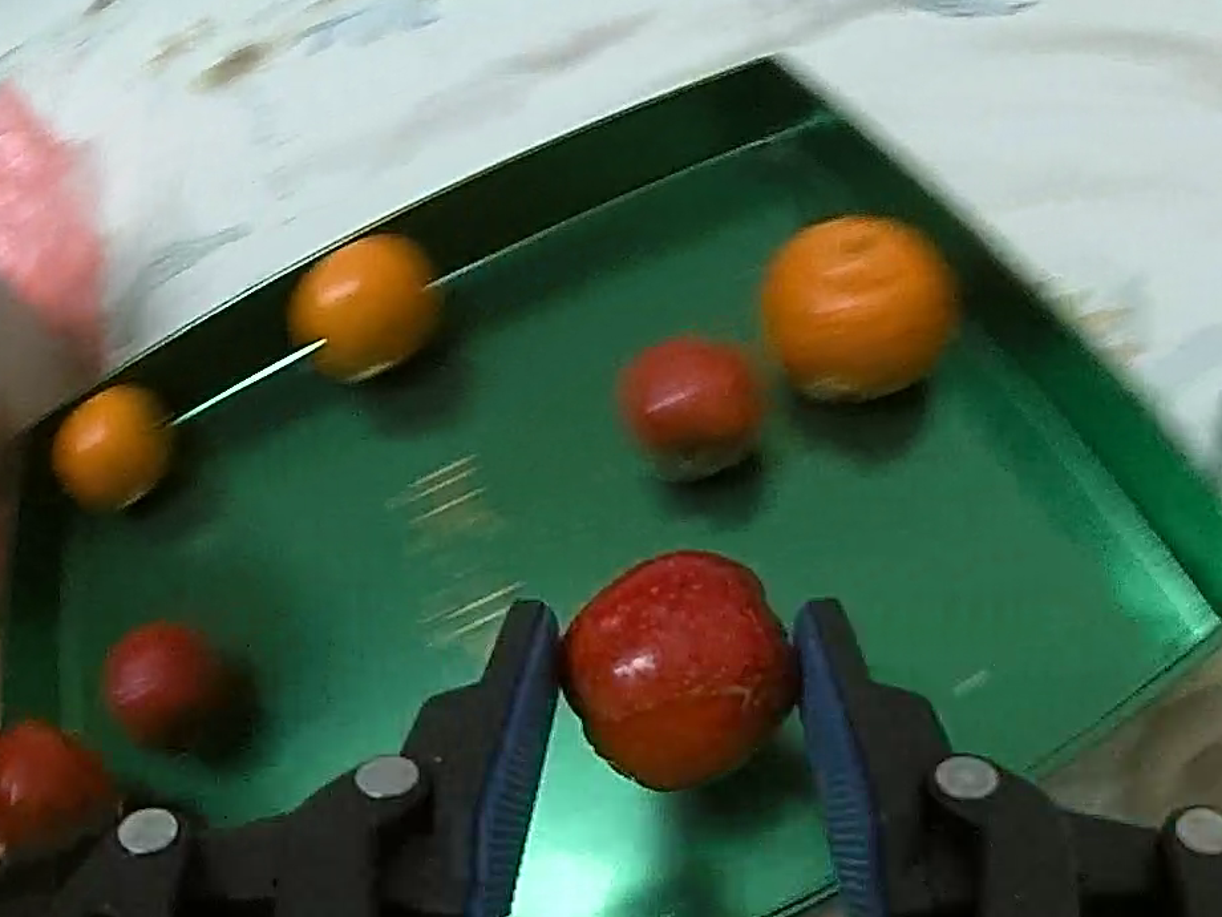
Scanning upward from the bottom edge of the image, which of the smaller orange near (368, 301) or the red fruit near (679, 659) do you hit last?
The smaller orange
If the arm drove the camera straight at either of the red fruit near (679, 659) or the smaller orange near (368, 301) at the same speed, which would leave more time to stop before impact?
The smaller orange
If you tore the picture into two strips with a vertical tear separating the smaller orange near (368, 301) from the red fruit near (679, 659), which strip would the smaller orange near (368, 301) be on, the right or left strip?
Left
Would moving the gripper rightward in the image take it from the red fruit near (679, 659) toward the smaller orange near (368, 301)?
No
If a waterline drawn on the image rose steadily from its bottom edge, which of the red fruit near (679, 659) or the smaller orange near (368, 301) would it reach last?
The smaller orange
